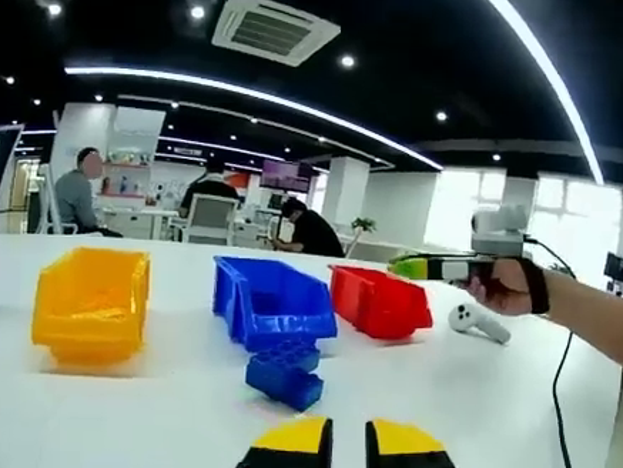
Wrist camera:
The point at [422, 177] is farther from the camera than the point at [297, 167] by 1.97 m.
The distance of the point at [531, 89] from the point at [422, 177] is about 3.27 m.
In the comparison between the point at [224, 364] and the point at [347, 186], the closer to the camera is the point at [224, 364].
